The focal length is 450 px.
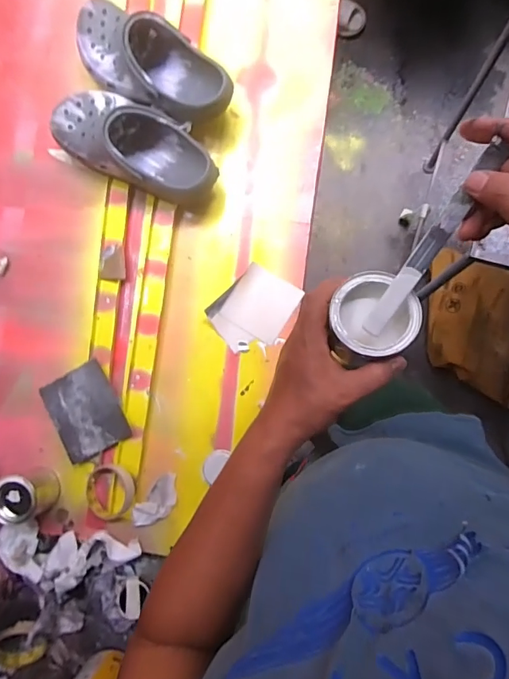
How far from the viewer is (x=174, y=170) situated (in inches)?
27.76

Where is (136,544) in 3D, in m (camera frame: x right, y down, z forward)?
(-0.188, 0.328, 0.715)

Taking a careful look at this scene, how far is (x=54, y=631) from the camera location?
0.693 m

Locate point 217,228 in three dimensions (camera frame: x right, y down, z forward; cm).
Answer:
(-6.2, -18.6, 75.2)

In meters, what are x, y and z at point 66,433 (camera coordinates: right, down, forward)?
(-0.308, 0.154, 0.732)

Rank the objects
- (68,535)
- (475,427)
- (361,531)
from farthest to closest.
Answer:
1. (68,535)
2. (475,427)
3. (361,531)

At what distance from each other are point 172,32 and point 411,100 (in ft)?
4.008

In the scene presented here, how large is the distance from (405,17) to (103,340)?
1635 mm

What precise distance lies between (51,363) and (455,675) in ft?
2.360

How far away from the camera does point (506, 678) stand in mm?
209

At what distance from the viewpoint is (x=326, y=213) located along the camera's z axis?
156.1cm

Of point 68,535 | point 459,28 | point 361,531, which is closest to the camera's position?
point 361,531

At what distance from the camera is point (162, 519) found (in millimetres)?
713

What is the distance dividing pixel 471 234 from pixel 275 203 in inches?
17.69

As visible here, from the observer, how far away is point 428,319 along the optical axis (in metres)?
1.370

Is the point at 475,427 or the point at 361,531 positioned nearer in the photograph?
the point at 361,531

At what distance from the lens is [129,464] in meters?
0.725

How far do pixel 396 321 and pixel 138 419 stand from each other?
48.3 centimetres

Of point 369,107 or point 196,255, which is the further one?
point 369,107

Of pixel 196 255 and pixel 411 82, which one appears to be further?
pixel 411 82

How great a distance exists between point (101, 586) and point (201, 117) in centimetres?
77.3

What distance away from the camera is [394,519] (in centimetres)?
34.0

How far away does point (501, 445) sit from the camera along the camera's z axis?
1.384 meters
